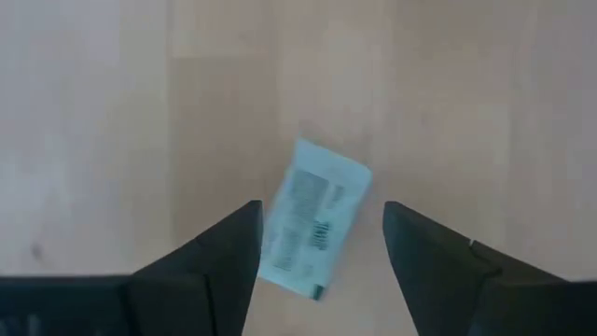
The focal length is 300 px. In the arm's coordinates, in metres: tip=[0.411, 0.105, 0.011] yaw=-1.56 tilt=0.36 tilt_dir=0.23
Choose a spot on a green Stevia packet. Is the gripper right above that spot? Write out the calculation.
Green Stevia packet: at (312, 227)
Going straight down, the gripper lands at: (326, 213)
Error right in the picture ~ -0.005 m
Error up in the picture ~ -0.006 m
Picture right, in the arm's axes = (cos(yaw), sin(yaw)) = (cos(-1.56), sin(-1.56)) = (0.011, -1.000)
Picture up, in the arm's axes = (-sin(yaw), cos(yaw)) = (1.000, 0.011)
Move = error right * picture right + error up * picture up = -0.005 * (0.011, -1.000) + (-0.006) * (1.000, 0.011) = (-0.006, 0.005) m
Goal = tip + move = (0.411, 0.105) + (-0.006, 0.005) = (0.405, 0.110) m
Distance to move = sqrt((-0.006)**2 + 0.005**2) = 0.008 m
Lined up (within 0.02 m)? 0.008 < 0.02, so yes
